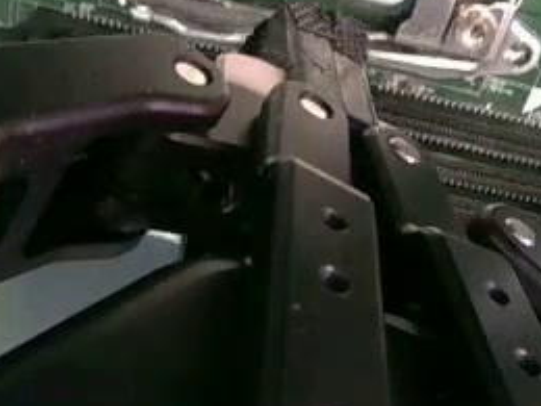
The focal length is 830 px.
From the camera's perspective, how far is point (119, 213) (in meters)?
0.108

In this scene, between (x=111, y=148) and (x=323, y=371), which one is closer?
(x=323, y=371)

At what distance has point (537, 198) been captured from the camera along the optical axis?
19.5 centimetres

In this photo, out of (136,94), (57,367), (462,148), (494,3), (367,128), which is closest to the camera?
(57,367)

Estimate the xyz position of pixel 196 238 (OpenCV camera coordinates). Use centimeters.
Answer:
(-1.0, 0.4, 11.1)

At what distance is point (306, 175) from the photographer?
98mm

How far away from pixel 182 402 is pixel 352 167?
0.197 feet

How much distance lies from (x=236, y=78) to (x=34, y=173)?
0.043 metres

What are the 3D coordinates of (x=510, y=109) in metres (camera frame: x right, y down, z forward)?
(0.053, -0.021, 0.183)

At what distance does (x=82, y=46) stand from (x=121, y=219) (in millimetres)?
23

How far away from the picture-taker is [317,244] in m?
0.087

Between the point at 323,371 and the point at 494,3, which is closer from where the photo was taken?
the point at 323,371

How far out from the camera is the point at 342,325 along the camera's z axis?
78 millimetres

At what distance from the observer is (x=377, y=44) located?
0.172 meters

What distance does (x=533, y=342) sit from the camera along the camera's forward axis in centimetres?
9.1

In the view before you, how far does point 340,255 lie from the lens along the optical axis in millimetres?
88

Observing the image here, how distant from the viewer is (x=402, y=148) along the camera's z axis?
0.418ft

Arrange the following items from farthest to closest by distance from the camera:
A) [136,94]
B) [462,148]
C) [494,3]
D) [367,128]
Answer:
[462,148] > [494,3] > [367,128] > [136,94]

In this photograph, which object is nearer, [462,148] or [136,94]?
[136,94]

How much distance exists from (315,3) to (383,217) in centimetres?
6.9

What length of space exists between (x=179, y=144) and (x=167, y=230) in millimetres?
13

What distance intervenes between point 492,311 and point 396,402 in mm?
16

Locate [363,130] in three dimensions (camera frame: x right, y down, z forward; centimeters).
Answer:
(1.4, -1.1, 12.8)
